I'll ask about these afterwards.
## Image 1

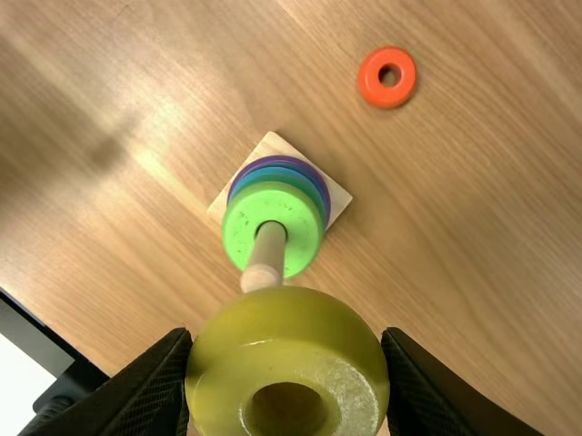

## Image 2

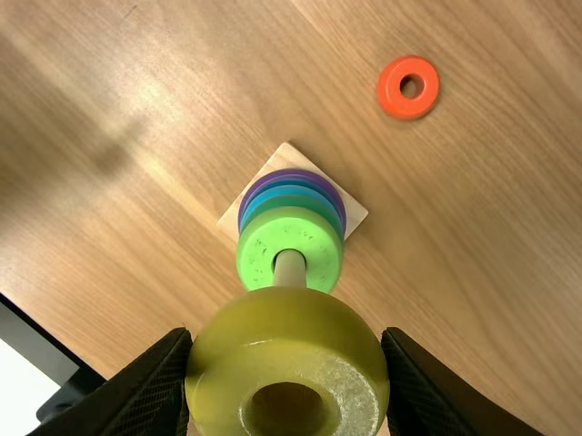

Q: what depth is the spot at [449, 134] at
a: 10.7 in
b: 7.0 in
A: a
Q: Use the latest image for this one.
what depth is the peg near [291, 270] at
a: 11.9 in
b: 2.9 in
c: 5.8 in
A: c
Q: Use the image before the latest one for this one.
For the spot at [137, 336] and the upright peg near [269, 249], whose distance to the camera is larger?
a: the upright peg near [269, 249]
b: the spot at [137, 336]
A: b
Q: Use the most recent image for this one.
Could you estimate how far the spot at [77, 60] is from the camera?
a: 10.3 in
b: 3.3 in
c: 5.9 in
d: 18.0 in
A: a
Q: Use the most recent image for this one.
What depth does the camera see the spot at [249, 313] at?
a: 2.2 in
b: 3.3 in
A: b
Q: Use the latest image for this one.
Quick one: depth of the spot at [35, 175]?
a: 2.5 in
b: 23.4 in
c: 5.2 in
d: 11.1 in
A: d
